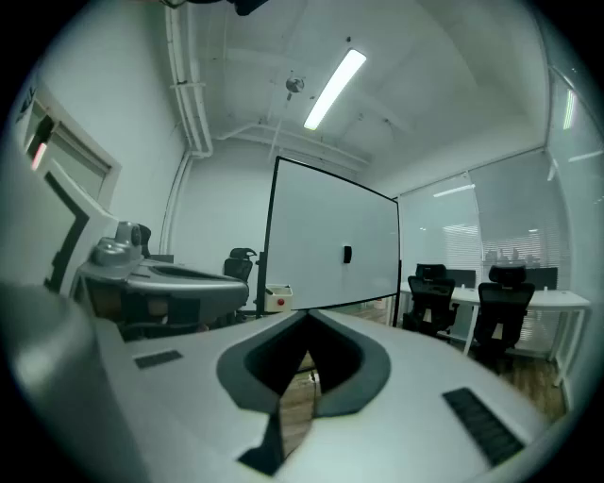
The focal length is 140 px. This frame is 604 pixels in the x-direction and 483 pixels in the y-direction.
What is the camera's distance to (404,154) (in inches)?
80.63

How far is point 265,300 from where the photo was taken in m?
0.618

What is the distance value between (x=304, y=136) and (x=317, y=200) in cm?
228.1

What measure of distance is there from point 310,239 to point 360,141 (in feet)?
9.108

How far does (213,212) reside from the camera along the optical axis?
2.099 metres

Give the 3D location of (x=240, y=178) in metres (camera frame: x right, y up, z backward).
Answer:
(-1.137, 1.085, -2.283)

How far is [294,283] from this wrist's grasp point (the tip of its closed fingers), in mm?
649

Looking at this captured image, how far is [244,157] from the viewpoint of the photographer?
2321 millimetres

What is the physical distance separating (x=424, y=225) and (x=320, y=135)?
2.412 metres

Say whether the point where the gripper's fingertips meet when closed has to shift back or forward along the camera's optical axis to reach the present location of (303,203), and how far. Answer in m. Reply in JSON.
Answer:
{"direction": "forward", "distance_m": 0.678}

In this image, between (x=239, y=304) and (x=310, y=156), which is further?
(x=310, y=156)

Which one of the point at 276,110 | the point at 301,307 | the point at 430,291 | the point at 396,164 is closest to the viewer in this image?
the point at 301,307

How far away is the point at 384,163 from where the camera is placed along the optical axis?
8.161 ft

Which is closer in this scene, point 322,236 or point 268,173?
point 322,236

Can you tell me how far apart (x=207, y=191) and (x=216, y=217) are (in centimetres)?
47.8

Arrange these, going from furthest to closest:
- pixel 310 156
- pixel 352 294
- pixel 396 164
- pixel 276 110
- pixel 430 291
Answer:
1. pixel 310 156
2. pixel 396 164
3. pixel 276 110
4. pixel 430 291
5. pixel 352 294

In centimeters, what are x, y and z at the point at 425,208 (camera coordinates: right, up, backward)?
(182.4, 48.6, -175.7)

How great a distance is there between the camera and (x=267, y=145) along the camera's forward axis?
8.205 feet

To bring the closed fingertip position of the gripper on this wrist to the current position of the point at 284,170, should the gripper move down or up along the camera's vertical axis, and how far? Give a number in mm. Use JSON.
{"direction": "up", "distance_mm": 446}

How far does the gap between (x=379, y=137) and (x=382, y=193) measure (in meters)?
1.124

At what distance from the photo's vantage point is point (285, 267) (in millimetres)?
718

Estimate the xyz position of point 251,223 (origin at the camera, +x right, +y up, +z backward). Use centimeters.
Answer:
(-90.8, 29.1, -234.6)

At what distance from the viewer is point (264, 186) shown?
245.4 centimetres

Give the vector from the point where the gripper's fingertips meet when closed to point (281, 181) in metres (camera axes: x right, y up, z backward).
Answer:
(-0.118, 0.372, -0.634)

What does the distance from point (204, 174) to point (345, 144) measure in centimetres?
275.1

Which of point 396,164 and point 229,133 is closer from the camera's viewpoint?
point 229,133

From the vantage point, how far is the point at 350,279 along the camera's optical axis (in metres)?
0.881
